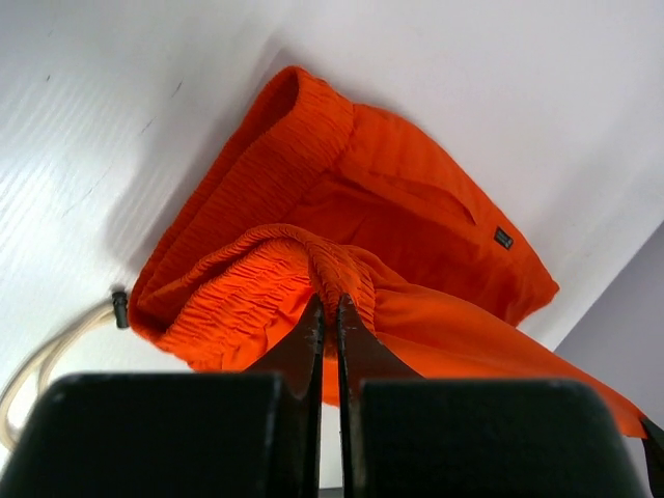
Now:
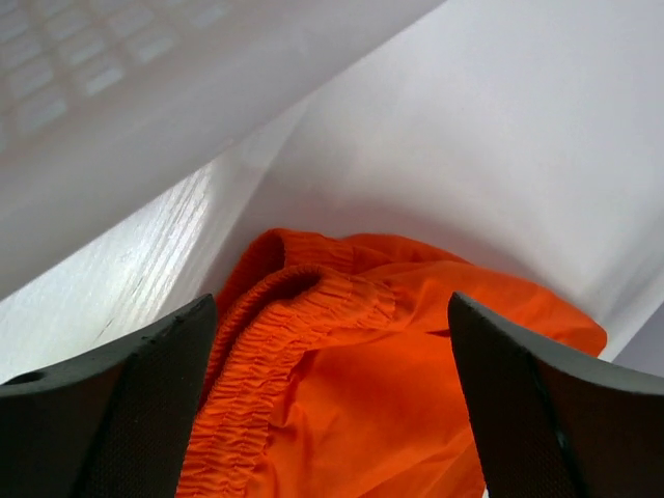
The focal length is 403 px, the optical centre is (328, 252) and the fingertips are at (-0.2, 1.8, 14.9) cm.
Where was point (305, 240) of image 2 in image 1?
[316, 84]
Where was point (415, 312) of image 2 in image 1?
[397, 150]
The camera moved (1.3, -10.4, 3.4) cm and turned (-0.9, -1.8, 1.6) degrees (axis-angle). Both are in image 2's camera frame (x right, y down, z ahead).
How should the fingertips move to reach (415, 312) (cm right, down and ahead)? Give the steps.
Match in image 1: (397, 150)
Lens distortion: small
Corrected for the turn = (397, 150) rotated by (0.9, 1.8, -1.6) degrees = (407, 141)
Shift in y = 141 − 312 = -171 px
Pixels from centre = 141 − 252 = -111 px
Depth = (focal length × move down − pixels from centre × move ahead) ÷ shift = (403 × (-10.4) − (-111) × 3.4) ÷ (-171) = (-4191.2 − (-377.4)) ÷ (-171) = -3813.8 ÷ (-171) = 22.3 cm
Right of the camera = (x − centre x) × depth ÷ focal length = (415 − 328) × 22.3 ÷ 403 = 4.8 cm
Down from the camera = (y − centre y) × depth ÷ focal length = (312 − 252) × 22.3 ÷ 403 = 3.3 cm
Offset = (right, down, depth) − fingertips = (4.8, 3.3, 22.3) − (-0.2, 1.8, 14.9) = (5.0, 1.5, 7.4) cm
Would closing now pinch that exact spot? no
